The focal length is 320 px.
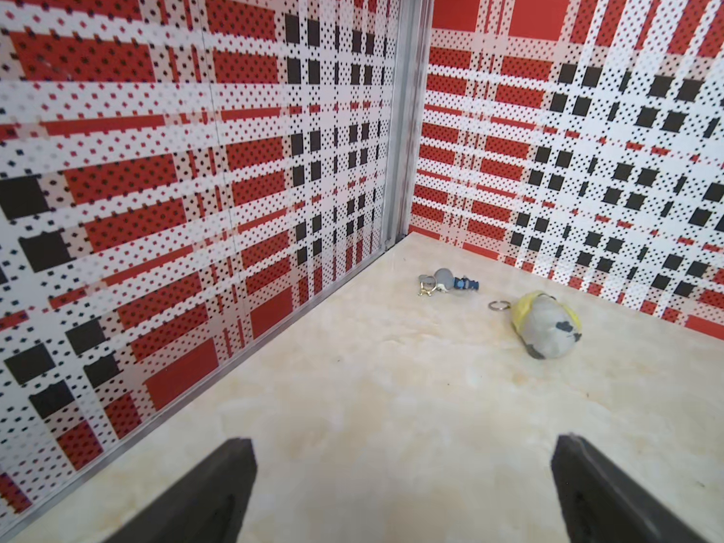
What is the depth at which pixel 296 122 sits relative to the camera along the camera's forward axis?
1.199ft

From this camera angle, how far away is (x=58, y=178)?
225mm

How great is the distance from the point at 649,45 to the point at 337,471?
1.802 feet

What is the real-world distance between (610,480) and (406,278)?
0.409 metres

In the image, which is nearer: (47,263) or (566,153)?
(47,263)

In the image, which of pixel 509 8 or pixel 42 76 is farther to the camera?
pixel 509 8

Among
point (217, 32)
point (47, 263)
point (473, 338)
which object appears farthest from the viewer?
point (473, 338)

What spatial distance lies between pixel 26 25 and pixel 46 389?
0.216 meters

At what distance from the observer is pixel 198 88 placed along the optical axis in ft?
0.894

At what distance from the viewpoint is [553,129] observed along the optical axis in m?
0.442

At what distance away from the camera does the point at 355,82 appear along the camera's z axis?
1.398 feet

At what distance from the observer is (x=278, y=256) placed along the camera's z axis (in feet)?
1.342

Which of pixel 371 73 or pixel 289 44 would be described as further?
pixel 371 73

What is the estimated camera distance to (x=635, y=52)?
360 mm

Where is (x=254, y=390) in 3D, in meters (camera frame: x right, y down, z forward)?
(-0.095, 0.101, 0.309)

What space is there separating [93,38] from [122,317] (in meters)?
0.183

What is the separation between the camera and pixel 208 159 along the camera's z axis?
300mm

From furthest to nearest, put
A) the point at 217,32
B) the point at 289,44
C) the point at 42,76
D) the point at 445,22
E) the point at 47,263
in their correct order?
1. the point at 445,22
2. the point at 289,44
3. the point at 217,32
4. the point at 47,263
5. the point at 42,76

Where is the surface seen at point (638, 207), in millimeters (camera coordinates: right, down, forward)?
(403, -87, 426)

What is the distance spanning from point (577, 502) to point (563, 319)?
295 millimetres

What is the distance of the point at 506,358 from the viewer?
0.350 m

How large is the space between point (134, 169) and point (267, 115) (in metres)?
0.129

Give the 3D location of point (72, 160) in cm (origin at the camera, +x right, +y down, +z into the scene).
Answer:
(-17.9, -6.5, 22.7)
